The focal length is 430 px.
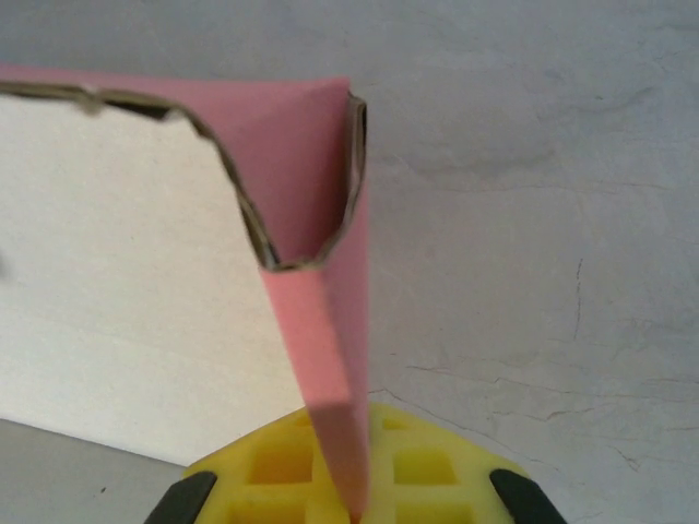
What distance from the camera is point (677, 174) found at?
27.4 centimetres

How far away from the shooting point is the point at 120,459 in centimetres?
18.1

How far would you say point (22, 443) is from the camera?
17.5cm

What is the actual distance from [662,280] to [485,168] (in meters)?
0.129

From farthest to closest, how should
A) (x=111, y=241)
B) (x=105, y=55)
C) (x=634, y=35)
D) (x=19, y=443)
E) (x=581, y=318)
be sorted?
(x=634, y=35), (x=581, y=318), (x=105, y=55), (x=19, y=443), (x=111, y=241)

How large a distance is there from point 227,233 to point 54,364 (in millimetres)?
88

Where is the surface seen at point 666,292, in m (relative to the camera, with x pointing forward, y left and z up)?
(0.255, -0.193, -0.017)

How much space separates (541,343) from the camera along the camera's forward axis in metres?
0.232

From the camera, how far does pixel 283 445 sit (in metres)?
0.072

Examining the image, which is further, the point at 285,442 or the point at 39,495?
the point at 39,495

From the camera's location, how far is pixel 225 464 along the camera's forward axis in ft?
0.218

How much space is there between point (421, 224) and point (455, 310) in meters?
0.049

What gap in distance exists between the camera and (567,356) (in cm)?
23.3

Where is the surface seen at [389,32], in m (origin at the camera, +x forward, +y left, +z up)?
(0.249, -0.026, 0.135)

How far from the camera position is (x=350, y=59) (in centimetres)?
24.1

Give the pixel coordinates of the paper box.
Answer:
[311, 131]

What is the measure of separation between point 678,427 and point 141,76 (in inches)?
13.51

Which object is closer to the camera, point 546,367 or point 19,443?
point 19,443
